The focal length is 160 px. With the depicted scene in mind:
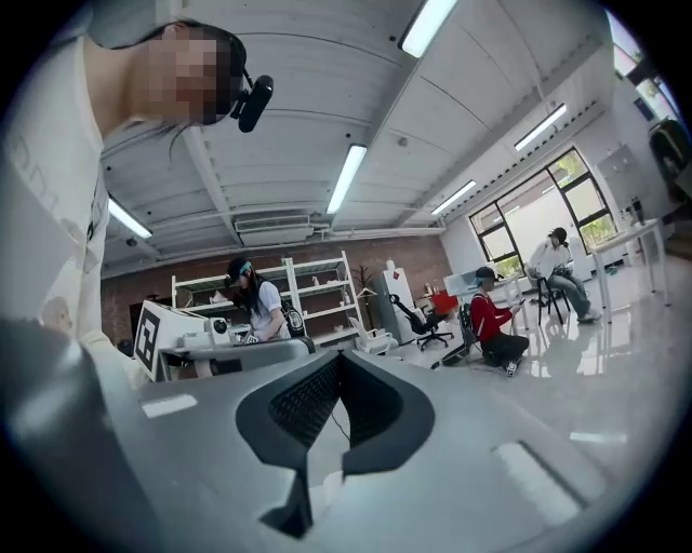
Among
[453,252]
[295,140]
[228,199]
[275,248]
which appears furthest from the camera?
[453,252]

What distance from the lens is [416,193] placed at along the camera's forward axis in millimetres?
3147

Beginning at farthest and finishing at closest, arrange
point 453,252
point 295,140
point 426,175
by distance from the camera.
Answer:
point 453,252, point 426,175, point 295,140

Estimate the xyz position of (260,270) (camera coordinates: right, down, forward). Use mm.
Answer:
(-1344, -20, 2482)

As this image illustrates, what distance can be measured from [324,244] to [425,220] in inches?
123.11

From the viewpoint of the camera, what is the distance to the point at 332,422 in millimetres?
1242

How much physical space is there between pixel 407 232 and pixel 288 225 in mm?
3095

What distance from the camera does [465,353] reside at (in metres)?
1.573

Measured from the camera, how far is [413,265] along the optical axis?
431.2 cm

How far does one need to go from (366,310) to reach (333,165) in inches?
104.81

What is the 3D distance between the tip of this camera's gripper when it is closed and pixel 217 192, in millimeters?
2561

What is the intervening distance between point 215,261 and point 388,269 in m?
3.604

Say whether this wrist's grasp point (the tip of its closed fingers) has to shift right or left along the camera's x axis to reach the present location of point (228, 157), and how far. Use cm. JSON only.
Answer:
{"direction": "left", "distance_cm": 131.6}

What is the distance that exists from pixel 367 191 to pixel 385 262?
1859mm

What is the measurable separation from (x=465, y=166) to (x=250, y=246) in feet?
13.997

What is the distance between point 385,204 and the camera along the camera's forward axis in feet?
10.790

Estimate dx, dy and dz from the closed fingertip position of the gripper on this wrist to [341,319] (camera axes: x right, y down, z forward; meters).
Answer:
(-0.035, 0.912, 3.142)

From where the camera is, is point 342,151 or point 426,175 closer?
point 342,151

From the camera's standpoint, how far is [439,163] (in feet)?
7.581

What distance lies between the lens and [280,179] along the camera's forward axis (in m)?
2.049

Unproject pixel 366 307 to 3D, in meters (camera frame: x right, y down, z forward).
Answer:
(0.466, 0.726, 3.277)

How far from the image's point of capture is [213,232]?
260.6 centimetres

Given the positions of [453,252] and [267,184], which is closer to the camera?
[267,184]

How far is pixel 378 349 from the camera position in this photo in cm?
210.1

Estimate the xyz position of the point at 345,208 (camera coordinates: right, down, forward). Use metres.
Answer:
(0.046, -1.270, 3.176)

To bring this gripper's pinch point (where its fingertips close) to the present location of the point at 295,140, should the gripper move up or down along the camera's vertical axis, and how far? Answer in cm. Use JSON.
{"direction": "up", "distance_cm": 155.4}

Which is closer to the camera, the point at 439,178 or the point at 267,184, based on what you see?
the point at 267,184
